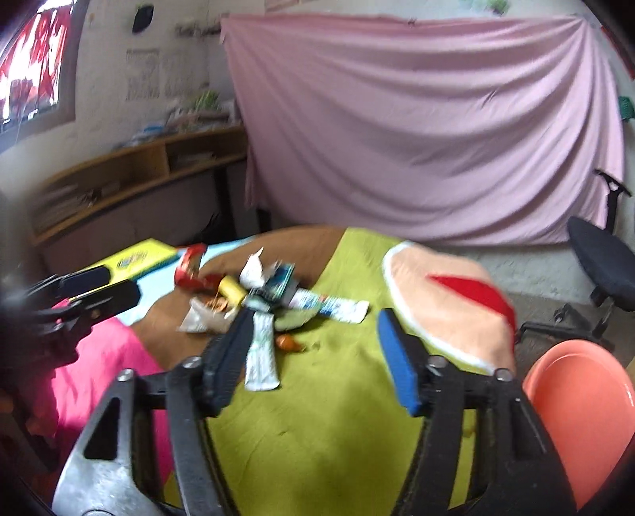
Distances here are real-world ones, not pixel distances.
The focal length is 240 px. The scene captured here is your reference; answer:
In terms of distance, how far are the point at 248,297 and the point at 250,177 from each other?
0.977m

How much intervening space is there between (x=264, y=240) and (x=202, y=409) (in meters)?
0.307

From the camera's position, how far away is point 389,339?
0.314 ft

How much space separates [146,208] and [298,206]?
0.769 meters

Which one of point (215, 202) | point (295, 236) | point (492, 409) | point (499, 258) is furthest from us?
point (215, 202)

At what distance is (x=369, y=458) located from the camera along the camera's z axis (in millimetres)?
96

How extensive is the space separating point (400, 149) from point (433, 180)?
17.9cm

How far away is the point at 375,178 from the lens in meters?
0.934

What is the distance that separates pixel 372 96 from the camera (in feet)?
2.593

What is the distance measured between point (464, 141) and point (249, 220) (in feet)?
3.930

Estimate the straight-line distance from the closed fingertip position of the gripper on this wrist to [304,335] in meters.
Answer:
0.078

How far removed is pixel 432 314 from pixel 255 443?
0.181m

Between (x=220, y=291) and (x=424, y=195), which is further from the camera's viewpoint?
(x=424, y=195)

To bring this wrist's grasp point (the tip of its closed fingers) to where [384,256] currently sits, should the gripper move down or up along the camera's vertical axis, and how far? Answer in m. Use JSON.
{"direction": "up", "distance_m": 0.032}

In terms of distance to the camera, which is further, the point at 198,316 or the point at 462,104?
the point at 462,104

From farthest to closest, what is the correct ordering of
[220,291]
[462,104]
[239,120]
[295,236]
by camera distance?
1. [239,120]
2. [462,104]
3. [295,236]
4. [220,291]

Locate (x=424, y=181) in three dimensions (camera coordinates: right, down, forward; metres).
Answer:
(0.442, -0.282, 0.864)

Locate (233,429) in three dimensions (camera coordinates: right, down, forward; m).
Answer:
(-0.048, 0.107, 0.114)

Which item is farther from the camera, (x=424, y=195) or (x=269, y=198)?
(x=269, y=198)

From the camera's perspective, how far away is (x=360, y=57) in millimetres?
721

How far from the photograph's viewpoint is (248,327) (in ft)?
0.341

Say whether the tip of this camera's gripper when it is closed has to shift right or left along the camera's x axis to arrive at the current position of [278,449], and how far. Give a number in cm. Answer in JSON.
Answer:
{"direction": "left", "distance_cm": 2.0}

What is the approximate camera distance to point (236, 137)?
1024 millimetres

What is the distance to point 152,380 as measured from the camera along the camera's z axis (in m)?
0.068

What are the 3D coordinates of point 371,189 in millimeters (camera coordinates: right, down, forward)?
(239, -260, 959)

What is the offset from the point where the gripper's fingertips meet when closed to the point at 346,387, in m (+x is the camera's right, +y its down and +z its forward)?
(0.021, 0.054, 0.015)

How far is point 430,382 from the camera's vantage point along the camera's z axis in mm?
62
